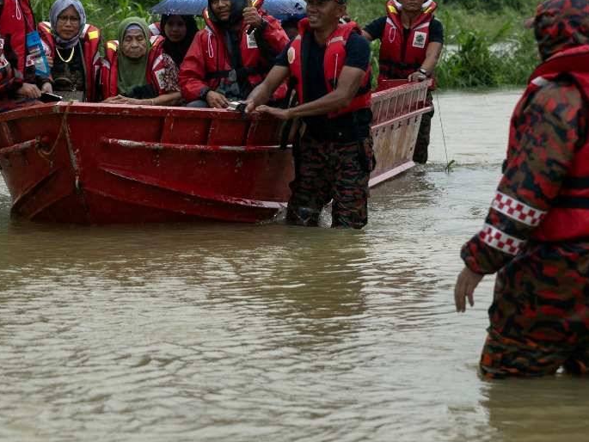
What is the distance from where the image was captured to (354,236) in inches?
337

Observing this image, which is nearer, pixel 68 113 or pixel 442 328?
pixel 442 328

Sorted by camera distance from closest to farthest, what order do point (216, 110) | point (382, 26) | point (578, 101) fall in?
1. point (578, 101)
2. point (216, 110)
3. point (382, 26)

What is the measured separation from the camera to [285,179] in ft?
31.5

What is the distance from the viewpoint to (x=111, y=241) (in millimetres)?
8388

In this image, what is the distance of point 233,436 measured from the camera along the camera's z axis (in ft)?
14.3

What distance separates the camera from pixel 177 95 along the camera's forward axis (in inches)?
376

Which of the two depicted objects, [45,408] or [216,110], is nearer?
[45,408]

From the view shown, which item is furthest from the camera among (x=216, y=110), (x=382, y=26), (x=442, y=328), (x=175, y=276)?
(x=382, y=26)

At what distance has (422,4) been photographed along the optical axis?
1212cm

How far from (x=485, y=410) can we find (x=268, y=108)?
173 inches

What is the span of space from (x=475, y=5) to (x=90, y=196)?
123 feet

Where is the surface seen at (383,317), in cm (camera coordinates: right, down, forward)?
(40, 44, 620)

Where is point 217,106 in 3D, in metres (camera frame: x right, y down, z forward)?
(-0.51, -0.77, 9.10)

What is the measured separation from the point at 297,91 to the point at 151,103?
1218 mm

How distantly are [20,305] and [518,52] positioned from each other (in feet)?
66.0

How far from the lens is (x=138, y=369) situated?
5.19 meters

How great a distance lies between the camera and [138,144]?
28.0 feet

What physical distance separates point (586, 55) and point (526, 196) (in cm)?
48

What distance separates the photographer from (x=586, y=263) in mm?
4433

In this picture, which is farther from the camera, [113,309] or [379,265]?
[379,265]

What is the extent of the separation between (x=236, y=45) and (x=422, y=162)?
4.14m

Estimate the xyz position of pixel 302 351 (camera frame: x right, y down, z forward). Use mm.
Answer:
(31, 530, 5542)
